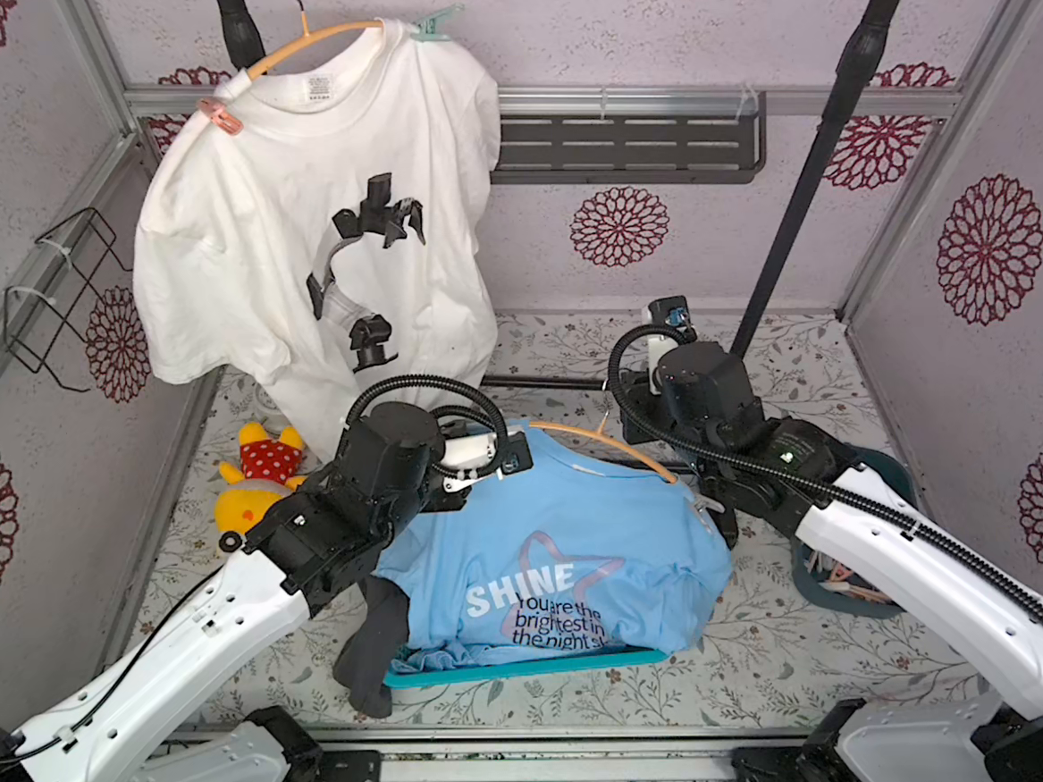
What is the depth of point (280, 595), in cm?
47.5
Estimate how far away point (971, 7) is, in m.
0.866
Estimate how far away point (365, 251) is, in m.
0.787
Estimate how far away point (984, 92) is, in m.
0.925
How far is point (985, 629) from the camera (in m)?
0.432
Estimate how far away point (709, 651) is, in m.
0.857
